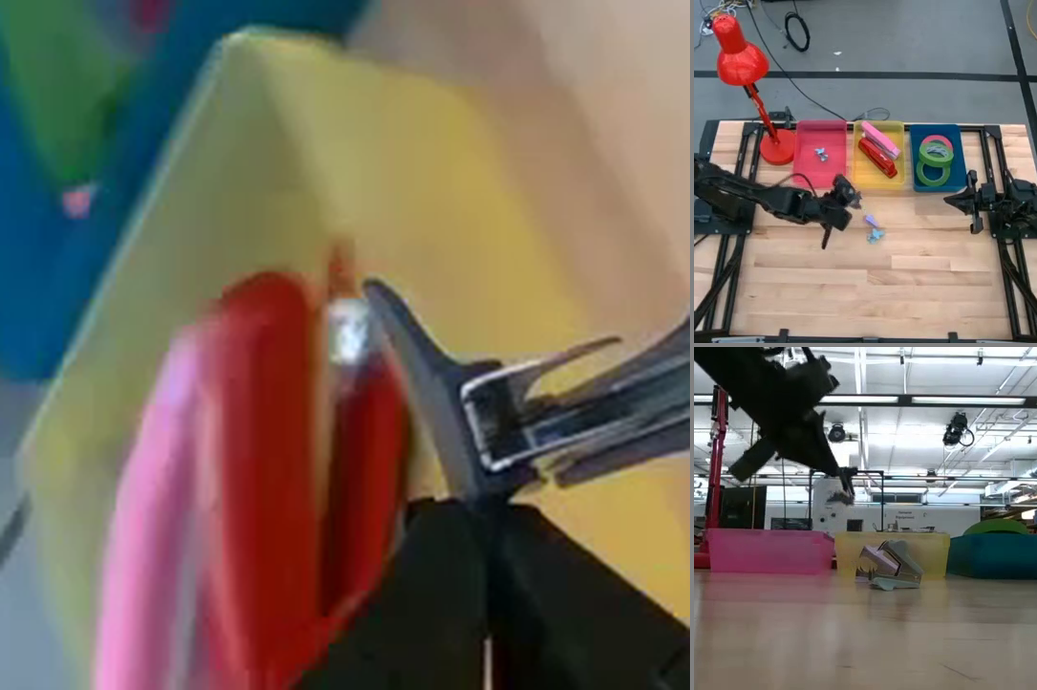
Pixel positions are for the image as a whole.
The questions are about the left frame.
Q: Does the spot at pixel 313,492 lie farther from the camera than the spot at pixel 622,174? Write 1 for yes and 0 for no.
A: 1
Q: For this image, determine the depth of the spot at pixel 395,108. In centimeters, please.
A: Roughly 28.2 centimeters from the viewpoint.
Q: What's the depth of the spot at pixel 392,546 in this frame (centimeters)?
A: Looks like 33.5 centimeters.
Q: dist the spot at pixel 608,133 to the spot at pixel 240,446 (centimeters)?
A: Just about 13.3 centimeters.
Q: Which is at a greater distance from the camera, the spot at pixel 350,243 or the spot at pixel 240,446?
A: I'd go with the spot at pixel 240,446.
